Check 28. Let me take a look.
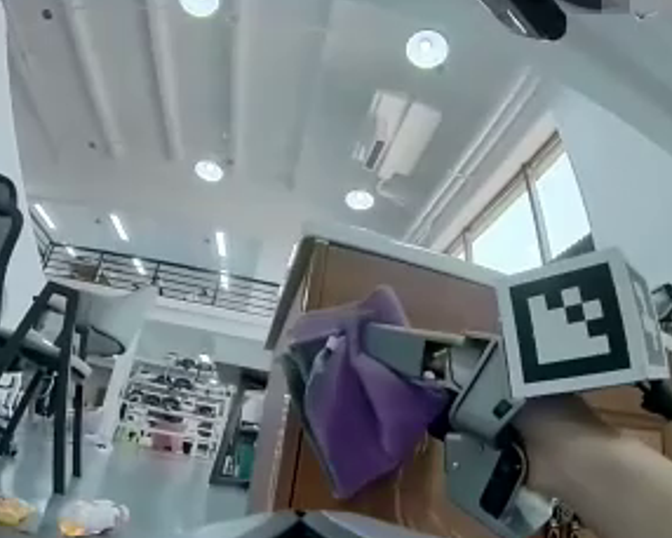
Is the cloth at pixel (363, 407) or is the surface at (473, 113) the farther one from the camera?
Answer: surface at (473, 113)
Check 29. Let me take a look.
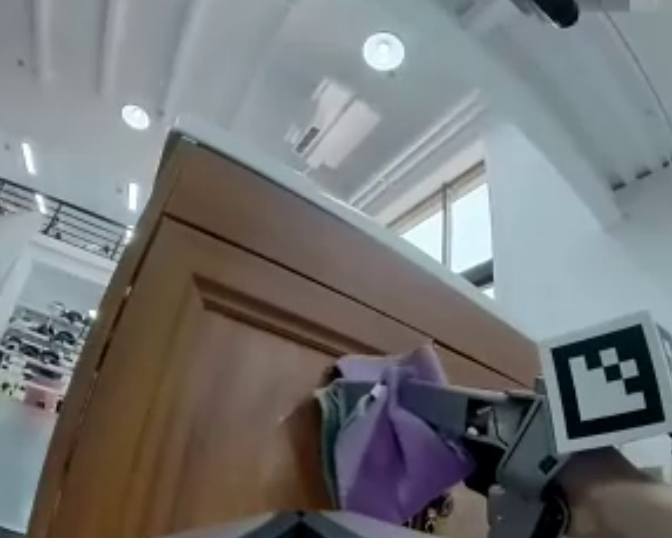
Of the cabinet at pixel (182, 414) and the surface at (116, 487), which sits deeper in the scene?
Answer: cabinet at pixel (182, 414)
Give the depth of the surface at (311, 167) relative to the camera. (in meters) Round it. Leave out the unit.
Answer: 6.8
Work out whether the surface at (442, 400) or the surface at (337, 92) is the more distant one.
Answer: surface at (337, 92)
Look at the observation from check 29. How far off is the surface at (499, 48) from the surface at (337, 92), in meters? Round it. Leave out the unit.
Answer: 3.8
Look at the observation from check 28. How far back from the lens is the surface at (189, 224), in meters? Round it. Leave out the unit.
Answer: 7.2
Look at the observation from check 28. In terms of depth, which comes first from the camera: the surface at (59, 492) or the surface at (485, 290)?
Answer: surface at (485, 290)
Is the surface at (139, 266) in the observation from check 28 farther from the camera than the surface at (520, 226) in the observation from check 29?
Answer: yes
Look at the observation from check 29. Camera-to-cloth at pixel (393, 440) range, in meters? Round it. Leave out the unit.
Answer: 0.3
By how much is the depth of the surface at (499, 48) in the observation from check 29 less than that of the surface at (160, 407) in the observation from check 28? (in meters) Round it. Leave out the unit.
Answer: 3.8
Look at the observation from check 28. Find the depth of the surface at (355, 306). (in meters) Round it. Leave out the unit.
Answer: 0.3
